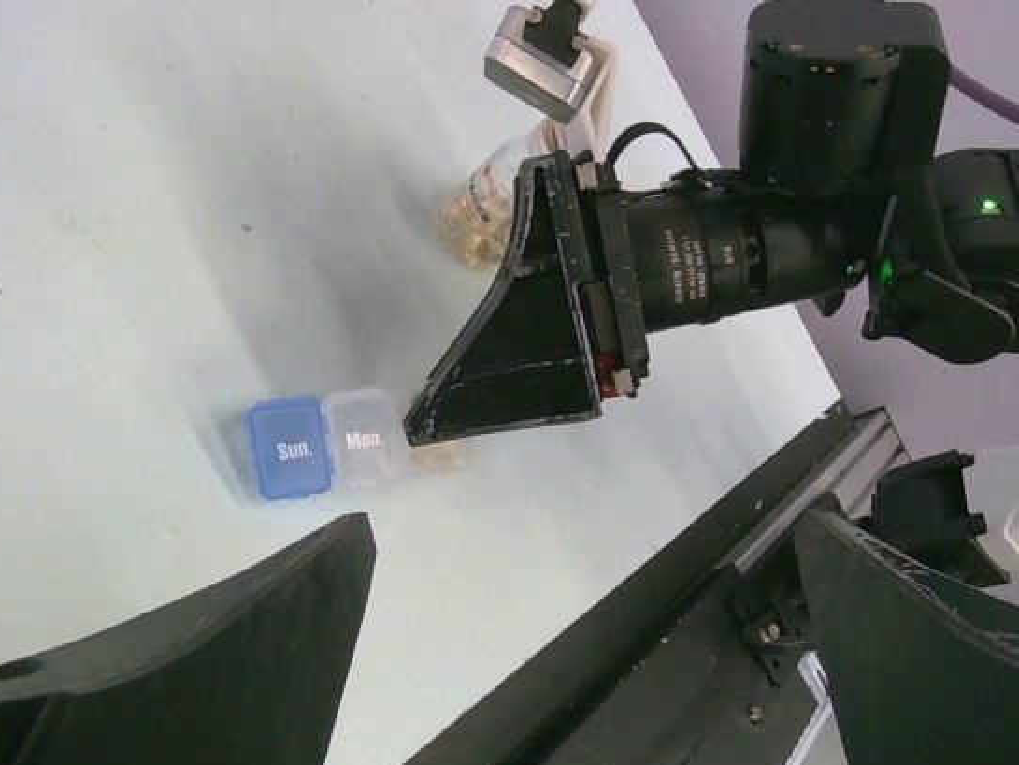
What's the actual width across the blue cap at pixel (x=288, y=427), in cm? 2.7 cm
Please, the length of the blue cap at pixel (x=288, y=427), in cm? 4.0 cm
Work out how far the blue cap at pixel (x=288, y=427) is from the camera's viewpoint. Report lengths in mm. 297 mm
